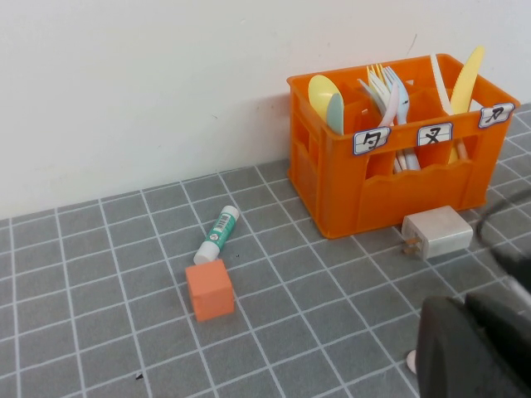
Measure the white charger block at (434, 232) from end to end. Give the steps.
Actual size ≈ 6.7 cm
Endpoints: (404, 241), (467, 223)
Size in the image = sqrt((467 - 404)^2 + (241 - 223)^2) = 66 px
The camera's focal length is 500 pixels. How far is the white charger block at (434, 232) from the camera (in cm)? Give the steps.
Distance from the camera = focal length * actual size / size in the image = 500 * 6.7 / 66 = 50.8 cm
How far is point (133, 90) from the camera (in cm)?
56.1
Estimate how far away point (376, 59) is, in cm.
64.6
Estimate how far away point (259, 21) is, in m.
0.563
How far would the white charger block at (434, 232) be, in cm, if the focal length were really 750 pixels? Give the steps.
Distance from the camera = focal length * actual size / size in the image = 750 * 6.7 / 66 = 76.1 cm
